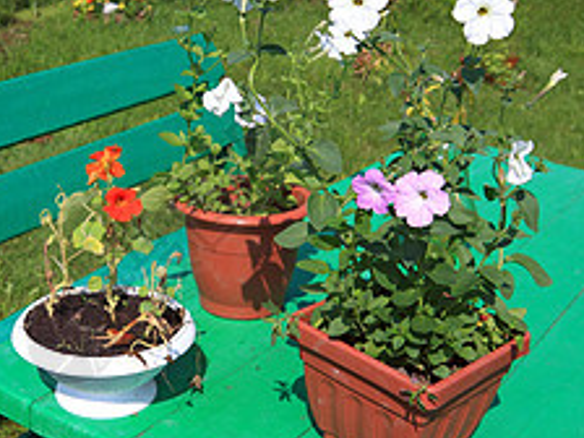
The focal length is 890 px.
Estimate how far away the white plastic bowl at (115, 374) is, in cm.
127.5
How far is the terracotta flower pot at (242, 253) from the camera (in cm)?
153.5
